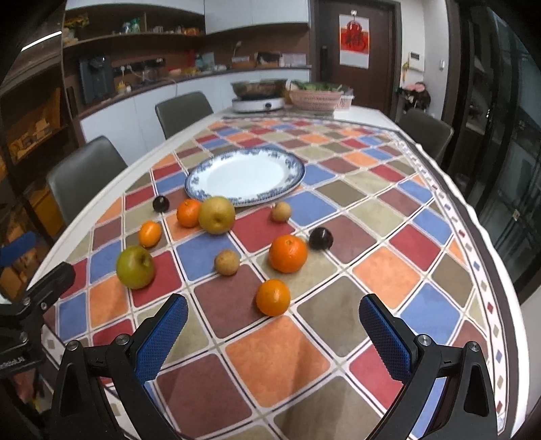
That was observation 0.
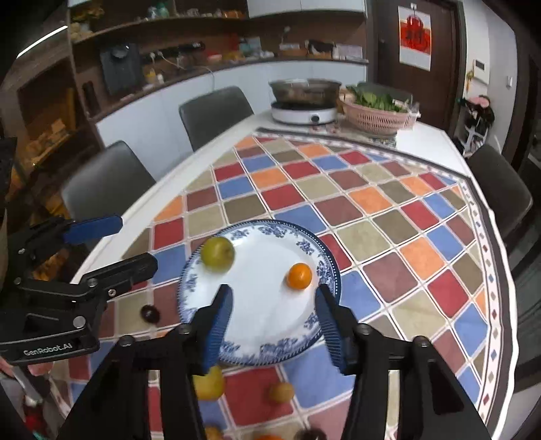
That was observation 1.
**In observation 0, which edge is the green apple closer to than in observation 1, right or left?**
Left.

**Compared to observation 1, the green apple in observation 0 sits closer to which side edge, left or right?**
Left.

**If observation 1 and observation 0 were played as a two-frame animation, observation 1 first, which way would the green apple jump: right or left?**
Left.

